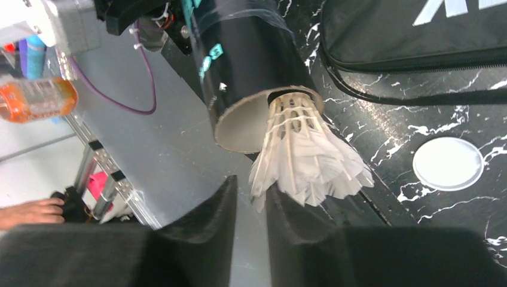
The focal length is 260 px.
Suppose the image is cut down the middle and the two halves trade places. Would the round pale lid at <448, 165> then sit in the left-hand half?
yes
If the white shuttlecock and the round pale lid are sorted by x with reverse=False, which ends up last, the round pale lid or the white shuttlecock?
the round pale lid
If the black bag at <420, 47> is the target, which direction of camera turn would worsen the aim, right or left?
left
